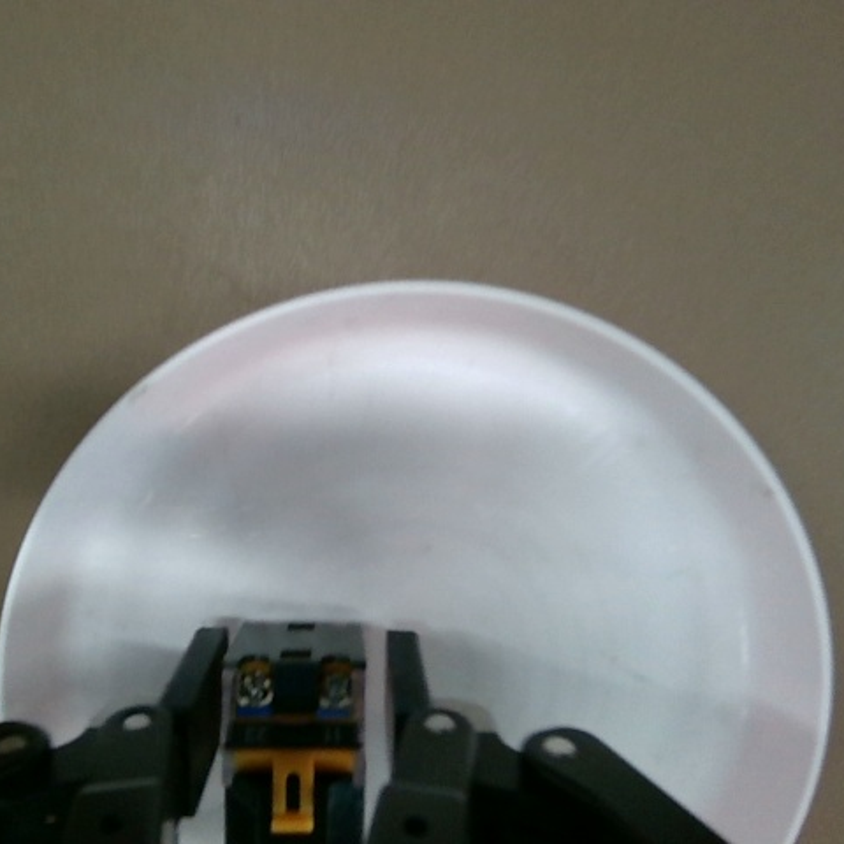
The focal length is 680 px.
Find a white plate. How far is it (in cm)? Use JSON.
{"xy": [468, 465], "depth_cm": 16.1}
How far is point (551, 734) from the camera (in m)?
0.111
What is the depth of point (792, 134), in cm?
15.8
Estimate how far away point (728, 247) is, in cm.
16.1
